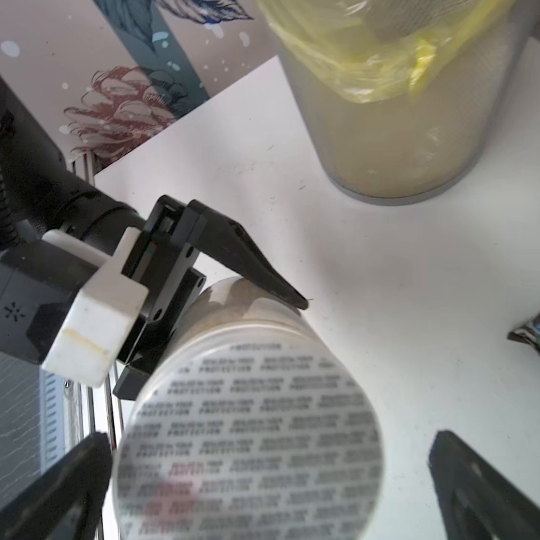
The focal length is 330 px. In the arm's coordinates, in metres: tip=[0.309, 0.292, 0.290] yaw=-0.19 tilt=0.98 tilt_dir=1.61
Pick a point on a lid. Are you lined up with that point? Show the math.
Lid: at (246, 454)
Going straight down, the gripper lands at: (276, 448)
Gap right in the picture ≈ -0.009 m
Gap up in the picture ≈ -0.002 m
Picture right, in the arm's axes = (cos(yaw), sin(yaw)) = (cos(-0.19), sin(-0.19)) = (0.982, -0.189)
Picture up, in the arm's axes = (-sin(yaw), cos(yaw)) = (0.189, 0.982)
Move = gap right * picture right + gap up * picture up = -0.009 * (0.982, -0.189) + (-0.002) * (0.189, 0.982) = (-0.009, 0.000) m
Goal = tip + move = (0.309, 0.292) + (-0.009, 0.000) = (0.300, 0.292) m
Length of the move = sqrt((-0.009)^2 + 0.000^2) = 0.009 m
Lined up (within 0.02 m)? 0.009 < 0.02, so yes
